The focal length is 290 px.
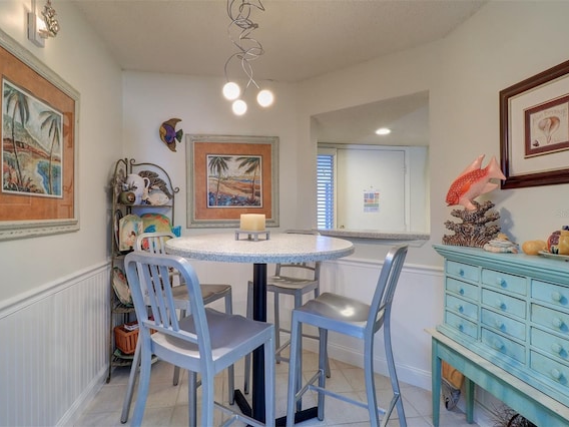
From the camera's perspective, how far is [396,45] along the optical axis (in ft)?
7.10

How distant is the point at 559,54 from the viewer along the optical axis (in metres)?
1.38

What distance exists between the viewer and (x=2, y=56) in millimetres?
1086

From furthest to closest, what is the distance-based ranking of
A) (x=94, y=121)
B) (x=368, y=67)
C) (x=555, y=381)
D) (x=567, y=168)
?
(x=368, y=67), (x=94, y=121), (x=567, y=168), (x=555, y=381)

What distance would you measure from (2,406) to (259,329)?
1.05m

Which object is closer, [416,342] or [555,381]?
[555,381]

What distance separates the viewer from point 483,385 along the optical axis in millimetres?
1368

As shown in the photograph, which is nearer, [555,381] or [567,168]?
[555,381]

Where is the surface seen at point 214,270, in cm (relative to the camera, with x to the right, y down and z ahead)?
(-65, 52, 263)

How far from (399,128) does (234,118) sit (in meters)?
1.86

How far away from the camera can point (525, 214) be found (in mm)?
1543

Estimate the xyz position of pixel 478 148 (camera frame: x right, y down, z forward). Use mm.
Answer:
(1184, -397, 1820)

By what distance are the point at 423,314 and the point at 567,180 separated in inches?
48.0

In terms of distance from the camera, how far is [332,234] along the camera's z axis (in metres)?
2.52

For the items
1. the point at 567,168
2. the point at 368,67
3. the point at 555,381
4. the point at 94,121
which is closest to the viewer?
the point at 555,381

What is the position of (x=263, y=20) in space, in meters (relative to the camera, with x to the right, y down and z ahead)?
(-0.14, -1.23, 1.83)

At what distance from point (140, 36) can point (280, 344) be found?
107 inches

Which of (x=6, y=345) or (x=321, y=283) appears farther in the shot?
(x=321, y=283)

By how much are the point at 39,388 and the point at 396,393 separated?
1.70 metres

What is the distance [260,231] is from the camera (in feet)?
4.80

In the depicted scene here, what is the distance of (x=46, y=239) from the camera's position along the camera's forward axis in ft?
4.55

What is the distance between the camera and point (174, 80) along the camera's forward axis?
2.56m

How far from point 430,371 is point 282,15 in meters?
2.60
